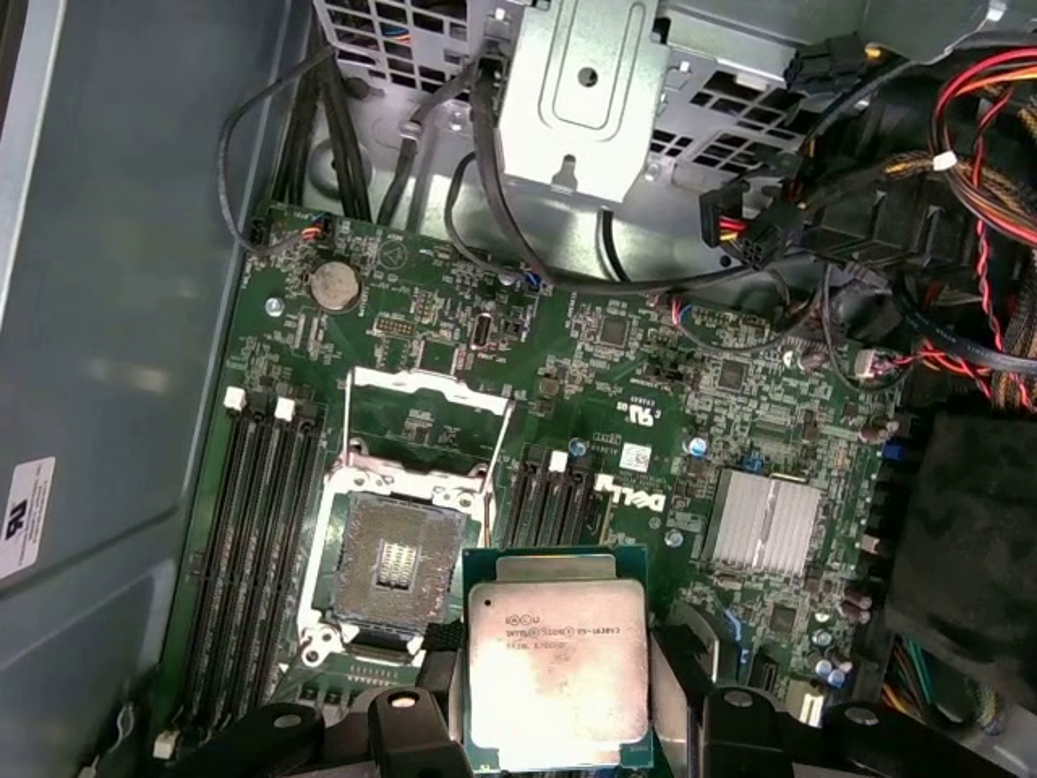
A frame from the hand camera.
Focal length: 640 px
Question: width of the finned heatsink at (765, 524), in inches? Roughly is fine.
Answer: 2 inches

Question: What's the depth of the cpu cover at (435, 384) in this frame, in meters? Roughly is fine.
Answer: 0.28 meters

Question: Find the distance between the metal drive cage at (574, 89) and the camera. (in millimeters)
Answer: 200 millimeters

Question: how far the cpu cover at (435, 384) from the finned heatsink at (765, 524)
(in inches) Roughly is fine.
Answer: 6 inches

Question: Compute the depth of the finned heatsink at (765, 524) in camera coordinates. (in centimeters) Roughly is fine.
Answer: 29 centimeters

